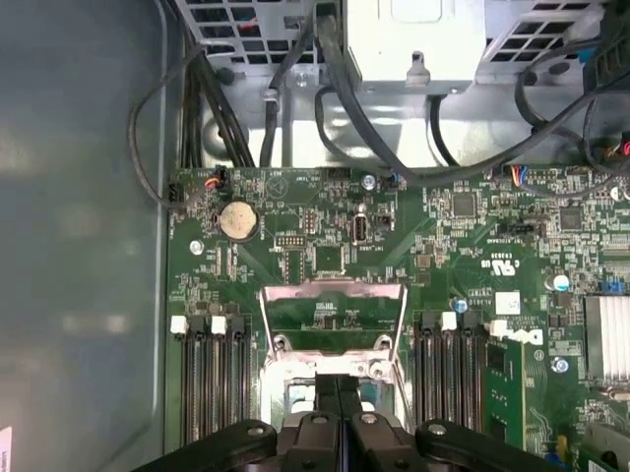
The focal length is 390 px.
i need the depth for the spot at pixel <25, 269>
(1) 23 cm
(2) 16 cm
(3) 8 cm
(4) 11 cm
(4) 11 cm
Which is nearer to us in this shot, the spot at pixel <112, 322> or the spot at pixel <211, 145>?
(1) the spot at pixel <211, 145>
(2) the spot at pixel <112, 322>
(2) the spot at pixel <112, 322>
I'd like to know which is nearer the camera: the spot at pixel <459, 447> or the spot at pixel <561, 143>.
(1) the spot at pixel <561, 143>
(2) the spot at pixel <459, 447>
(2) the spot at pixel <459, 447>
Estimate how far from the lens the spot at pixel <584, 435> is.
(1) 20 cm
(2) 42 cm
(1) 20 cm
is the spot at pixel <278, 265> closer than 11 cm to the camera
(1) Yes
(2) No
(2) No
